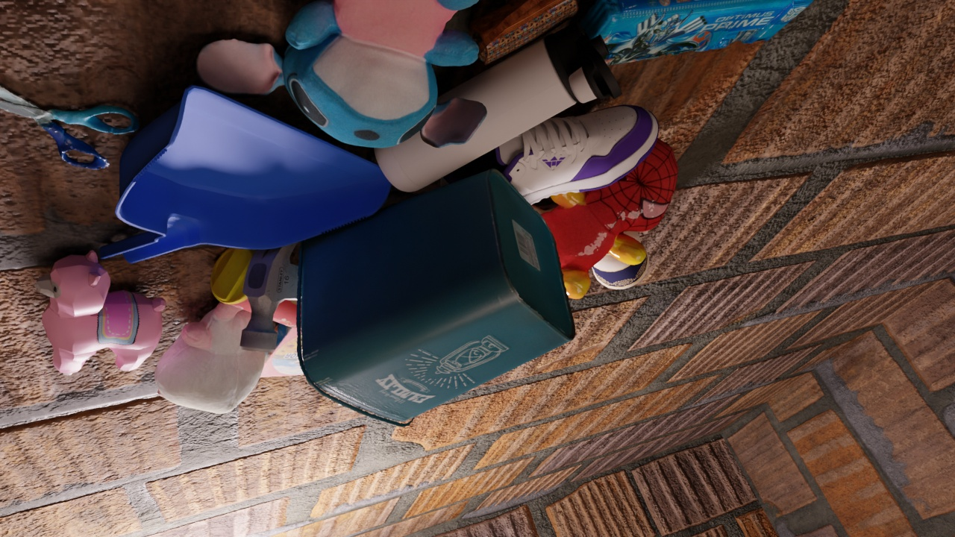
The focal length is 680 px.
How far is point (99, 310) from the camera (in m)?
0.671
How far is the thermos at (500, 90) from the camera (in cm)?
62.0
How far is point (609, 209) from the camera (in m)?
0.782
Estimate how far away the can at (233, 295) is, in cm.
77.6
